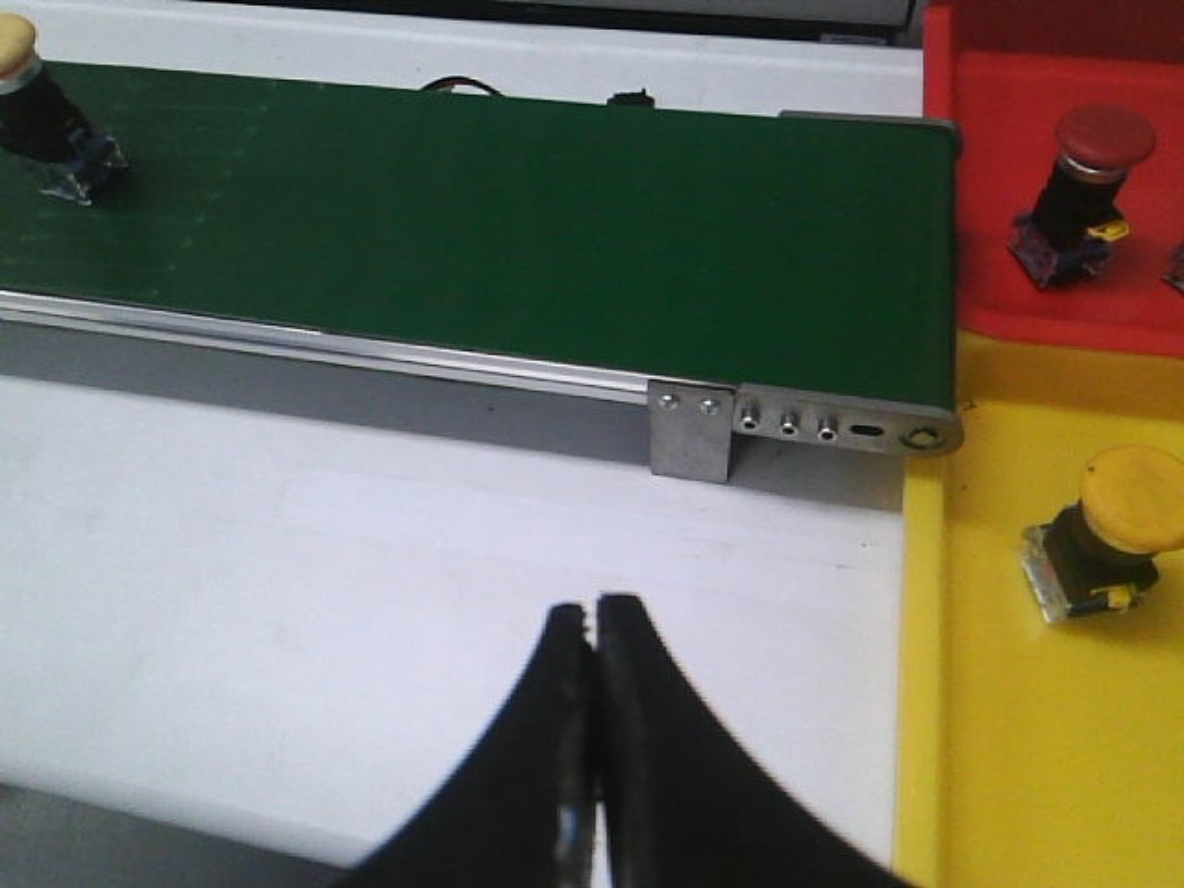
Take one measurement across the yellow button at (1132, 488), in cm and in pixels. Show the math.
Real span ≈ 3.5 cm
Edges: (1132, 446), (1132, 552)
Span in pixels = 552 − 446 = 106 px
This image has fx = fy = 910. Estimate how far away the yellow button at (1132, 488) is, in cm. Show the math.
Distance = focal length × real span / span in pixels = 910 × 3.5 / 106 = 30.0 cm
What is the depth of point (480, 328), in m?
0.360
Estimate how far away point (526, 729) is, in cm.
8.3
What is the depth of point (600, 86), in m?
0.543
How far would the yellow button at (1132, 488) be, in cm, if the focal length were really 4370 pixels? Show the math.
Distance = focal length × real span / span in pixels = 4370 × 3.5 / 106 = 144.3 cm
